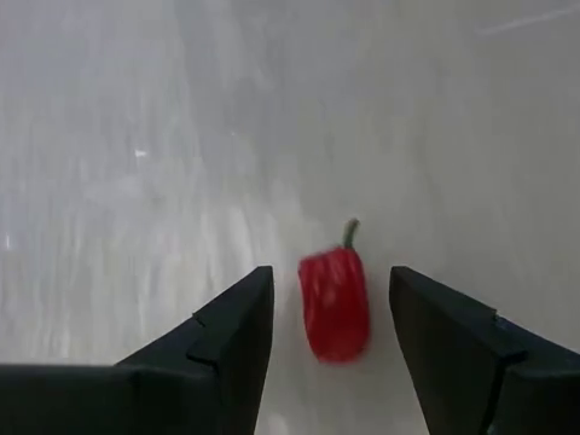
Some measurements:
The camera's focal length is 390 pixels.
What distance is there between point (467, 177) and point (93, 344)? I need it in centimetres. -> Estimated: 14.9 centimeters.
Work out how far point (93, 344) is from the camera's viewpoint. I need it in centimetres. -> Depth: 14.3 centimeters.
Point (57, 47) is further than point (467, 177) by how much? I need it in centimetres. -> Around 3.3 centimeters deeper.
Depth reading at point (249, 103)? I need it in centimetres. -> About 15.8 centimeters from the camera.
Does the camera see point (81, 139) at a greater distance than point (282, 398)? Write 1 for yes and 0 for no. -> 1
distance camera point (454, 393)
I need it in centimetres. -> 7.6 centimeters or so.
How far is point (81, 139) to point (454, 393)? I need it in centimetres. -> 16.1 centimeters or so.
